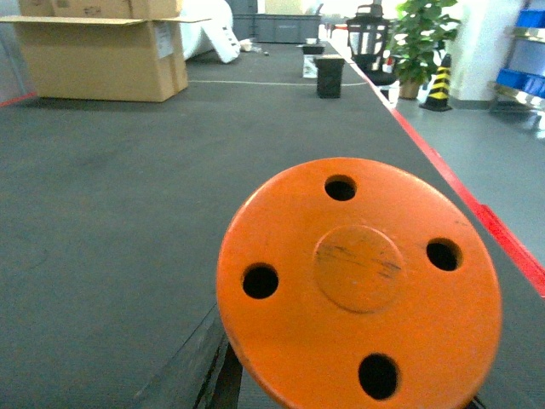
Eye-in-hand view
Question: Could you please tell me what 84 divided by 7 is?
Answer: 84 divided by 7 is 12.

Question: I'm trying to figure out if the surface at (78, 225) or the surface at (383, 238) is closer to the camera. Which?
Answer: the surface at (383, 238)

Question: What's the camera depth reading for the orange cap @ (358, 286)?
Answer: 3.0 inches

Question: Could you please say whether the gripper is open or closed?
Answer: Can't tell; jaws mostly hidden.

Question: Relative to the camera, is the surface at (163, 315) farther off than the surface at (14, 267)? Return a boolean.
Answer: false

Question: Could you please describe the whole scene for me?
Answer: A round orange object with four dark holes fills much of the lower right, in front of a dark grey surface edged with a red line. Cardboard boxes stand at the far left, and a leafy plant, a black and yellow cone and blue bins on shelving are visible at the back right.

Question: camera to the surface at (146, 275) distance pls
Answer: 17.2 inches

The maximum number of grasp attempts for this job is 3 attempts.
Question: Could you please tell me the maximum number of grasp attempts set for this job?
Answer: The maximum is 3 attempts.

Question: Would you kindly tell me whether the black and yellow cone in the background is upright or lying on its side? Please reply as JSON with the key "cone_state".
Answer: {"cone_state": "upright"}

